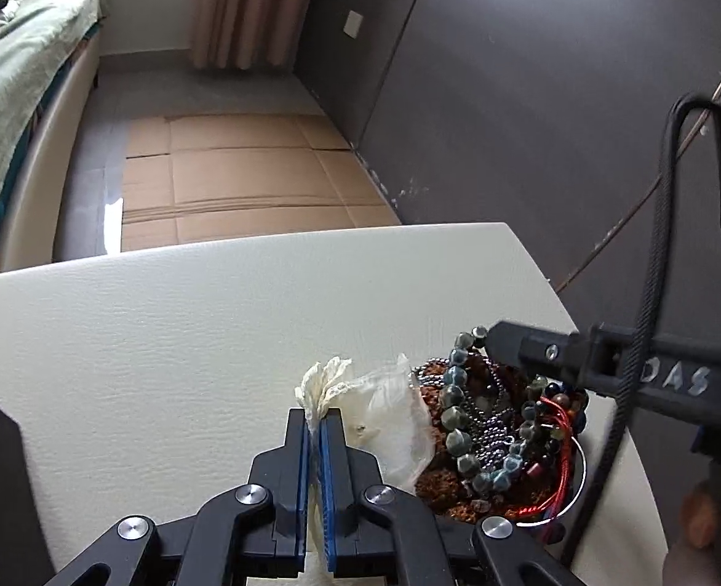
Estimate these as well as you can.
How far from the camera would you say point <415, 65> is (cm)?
82.7 centimetres
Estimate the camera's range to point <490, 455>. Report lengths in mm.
142 millimetres
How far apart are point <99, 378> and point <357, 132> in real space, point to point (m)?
1.129 metres
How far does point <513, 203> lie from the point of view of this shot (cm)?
67.1 centimetres
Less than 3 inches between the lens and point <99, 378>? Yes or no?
no
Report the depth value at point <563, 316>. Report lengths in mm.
244 millimetres
